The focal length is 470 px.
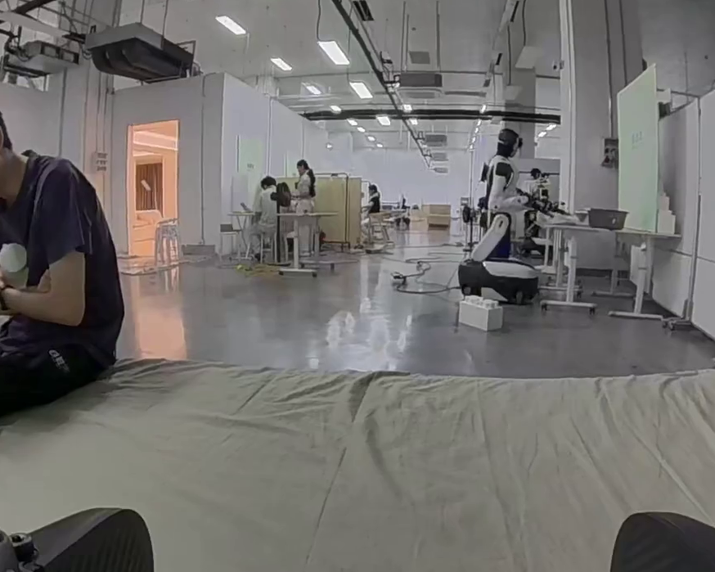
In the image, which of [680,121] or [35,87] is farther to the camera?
[35,87]

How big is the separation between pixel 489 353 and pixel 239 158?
561.8 cm

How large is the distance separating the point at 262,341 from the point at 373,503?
2.67 m

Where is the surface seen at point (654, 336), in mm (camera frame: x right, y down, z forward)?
(2117, 357, 2872)

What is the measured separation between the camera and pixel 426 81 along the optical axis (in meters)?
7.15

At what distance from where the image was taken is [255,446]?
66.9 cm

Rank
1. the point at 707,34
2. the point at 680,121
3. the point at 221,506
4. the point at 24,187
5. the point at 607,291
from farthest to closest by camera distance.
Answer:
the point at 707,34, the point at 607,291, the point at 680,121, the point at 24,187, the point at 221,506

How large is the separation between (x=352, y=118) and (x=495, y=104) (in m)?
2.31

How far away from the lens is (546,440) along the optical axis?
66.2cm

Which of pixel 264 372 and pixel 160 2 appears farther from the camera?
pixel 160 2

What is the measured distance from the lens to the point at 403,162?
7171 millimetres

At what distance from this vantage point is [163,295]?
14.874ft

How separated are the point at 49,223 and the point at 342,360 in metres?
2.04

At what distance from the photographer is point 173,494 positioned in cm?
52.9

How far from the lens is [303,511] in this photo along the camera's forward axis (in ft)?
1.68

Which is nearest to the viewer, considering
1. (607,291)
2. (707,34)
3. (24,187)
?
(24,187)

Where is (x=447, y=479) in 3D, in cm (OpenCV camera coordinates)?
(11.7, 25.7, 57.8)

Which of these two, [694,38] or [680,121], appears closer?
[680,121]

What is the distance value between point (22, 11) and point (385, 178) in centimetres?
605.8

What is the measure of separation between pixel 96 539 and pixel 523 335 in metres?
3.20

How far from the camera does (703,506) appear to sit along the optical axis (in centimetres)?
43.7

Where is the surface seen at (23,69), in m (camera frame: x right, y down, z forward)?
(-5.225, -3.365, 5.562)

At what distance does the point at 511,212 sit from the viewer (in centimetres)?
387.5
